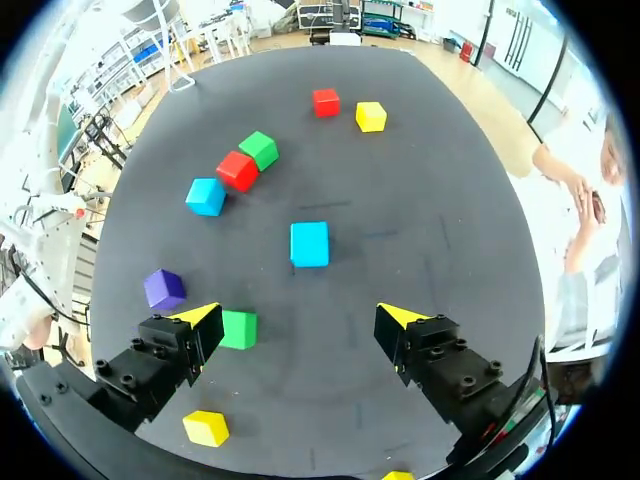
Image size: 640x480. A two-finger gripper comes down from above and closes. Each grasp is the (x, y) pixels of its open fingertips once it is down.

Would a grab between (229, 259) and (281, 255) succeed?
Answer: No

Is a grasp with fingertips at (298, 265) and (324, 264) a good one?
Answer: No

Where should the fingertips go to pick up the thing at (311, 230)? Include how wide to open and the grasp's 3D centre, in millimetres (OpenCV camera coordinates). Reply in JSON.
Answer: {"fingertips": [[283, 250], [339, 249]], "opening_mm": 51, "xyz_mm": [5, 16, 188]}

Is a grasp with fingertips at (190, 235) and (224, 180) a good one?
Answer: No

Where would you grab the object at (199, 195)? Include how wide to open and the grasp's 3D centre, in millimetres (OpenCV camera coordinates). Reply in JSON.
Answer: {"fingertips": [[187, 194], [237, 206]], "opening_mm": 77, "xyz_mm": [-107, -37, 218]}

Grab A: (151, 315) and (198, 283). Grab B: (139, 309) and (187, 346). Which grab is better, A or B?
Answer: A

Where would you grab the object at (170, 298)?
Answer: [[154, 310], [187, 274]]

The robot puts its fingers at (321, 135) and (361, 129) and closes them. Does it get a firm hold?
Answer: No

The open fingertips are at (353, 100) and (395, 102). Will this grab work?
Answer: No

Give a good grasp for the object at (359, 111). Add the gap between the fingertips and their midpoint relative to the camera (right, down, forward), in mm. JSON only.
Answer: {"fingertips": [[346, 123], [392, 120]], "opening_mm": 68, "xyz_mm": [86, -149, 247]}

